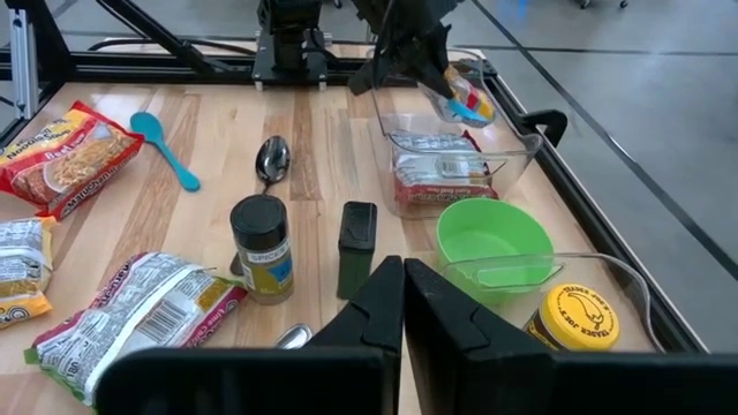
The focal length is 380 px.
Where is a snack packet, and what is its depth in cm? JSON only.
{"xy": [60, 165], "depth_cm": 40.8}
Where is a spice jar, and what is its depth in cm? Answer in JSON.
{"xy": [260, 226], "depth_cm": 28.8}
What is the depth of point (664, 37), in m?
3.68
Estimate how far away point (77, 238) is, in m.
0.39
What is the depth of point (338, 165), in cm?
51.4
